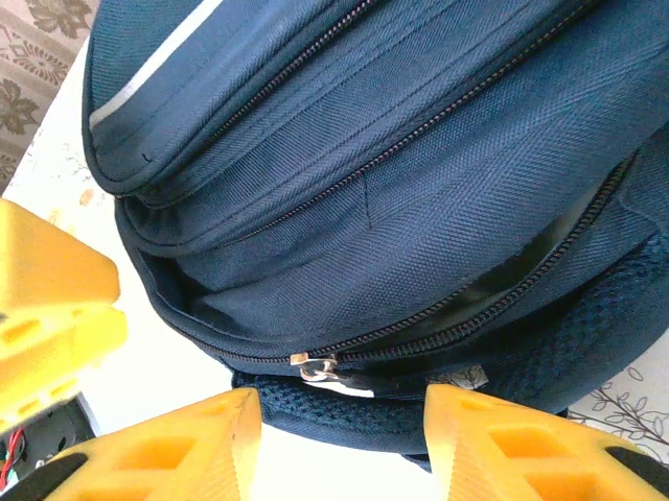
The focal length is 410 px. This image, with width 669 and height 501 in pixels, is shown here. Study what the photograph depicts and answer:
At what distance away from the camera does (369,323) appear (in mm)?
108

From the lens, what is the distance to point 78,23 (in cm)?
51.3

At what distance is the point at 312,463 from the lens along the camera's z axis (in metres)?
0.200

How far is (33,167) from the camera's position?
0.453 metres

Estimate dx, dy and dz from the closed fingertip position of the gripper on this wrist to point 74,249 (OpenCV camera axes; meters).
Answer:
(-0.078, -0.036, 0.025)

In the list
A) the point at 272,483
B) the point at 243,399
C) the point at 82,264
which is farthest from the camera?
the point at 272,483

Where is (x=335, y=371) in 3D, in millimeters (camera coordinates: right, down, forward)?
(-1, 36, 122)

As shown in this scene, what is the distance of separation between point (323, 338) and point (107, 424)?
253 millimetres

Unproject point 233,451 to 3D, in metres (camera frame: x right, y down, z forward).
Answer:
(-0.019, 0.036, 0.073)

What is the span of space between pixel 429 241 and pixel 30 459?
35.9cm

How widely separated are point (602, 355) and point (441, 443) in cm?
6.1

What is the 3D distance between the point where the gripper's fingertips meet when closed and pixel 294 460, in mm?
134

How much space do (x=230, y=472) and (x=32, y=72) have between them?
62.0 centimetres

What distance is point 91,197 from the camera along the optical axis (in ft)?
1.216

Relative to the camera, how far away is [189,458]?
0.205 feet

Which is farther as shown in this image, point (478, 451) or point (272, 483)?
point (272, 483)

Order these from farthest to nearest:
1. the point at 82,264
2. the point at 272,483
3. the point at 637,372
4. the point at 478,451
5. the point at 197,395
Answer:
the point at 197,395 → the point at 272,483 → the point at 637,372 → the point at 82,264 → the point at 478,451

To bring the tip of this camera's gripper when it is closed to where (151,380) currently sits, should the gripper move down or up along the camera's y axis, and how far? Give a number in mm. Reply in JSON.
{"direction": "down", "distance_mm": 52}

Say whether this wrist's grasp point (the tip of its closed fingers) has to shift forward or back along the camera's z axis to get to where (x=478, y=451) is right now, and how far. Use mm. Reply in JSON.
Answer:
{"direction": "back", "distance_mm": 31}

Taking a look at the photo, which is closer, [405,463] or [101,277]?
[101,277]

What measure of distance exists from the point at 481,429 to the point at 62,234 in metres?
0.119

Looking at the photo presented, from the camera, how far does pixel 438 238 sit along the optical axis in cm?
9.5

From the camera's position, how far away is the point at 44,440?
298 mm

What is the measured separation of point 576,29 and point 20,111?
63.1 centimetres

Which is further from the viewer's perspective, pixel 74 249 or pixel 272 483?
pixel 272 483

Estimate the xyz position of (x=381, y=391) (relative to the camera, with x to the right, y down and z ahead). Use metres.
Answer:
(0.014, 0.045, 0.130)

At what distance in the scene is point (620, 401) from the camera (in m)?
0.146
